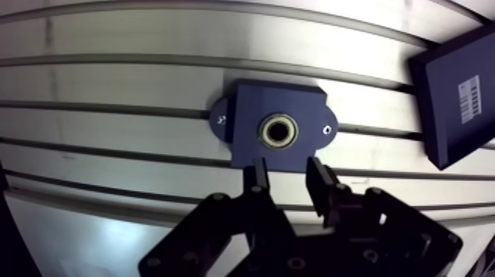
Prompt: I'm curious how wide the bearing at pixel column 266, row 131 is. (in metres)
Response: 0.032 metres.

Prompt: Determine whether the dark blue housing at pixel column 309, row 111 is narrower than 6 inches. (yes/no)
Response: Yes.

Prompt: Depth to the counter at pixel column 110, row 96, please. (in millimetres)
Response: 251 millimetres.

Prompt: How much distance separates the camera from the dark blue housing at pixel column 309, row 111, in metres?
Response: 0.231 metres.

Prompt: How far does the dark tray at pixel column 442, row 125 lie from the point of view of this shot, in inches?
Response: 9.0 inches.

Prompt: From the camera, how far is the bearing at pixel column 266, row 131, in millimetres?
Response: 237 millimetres.

